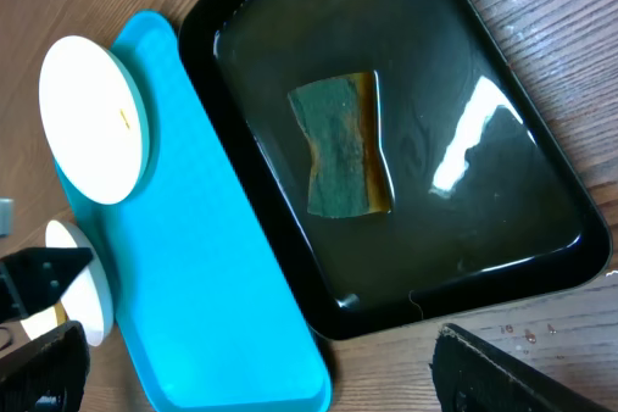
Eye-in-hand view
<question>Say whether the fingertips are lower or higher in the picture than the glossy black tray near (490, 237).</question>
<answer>Lower</answer>
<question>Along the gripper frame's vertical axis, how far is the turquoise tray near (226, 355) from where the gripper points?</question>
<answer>Down by 25.0 cm</answer>
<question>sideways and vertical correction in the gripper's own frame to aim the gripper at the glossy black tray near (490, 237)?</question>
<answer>Right by 13.9 cm and down by 4.8 cm</answer>
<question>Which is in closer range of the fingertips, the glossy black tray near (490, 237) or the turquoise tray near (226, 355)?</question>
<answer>Nearer: the glossy black tray</answer>
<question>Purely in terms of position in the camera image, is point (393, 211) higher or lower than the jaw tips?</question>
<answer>Higher</answer>
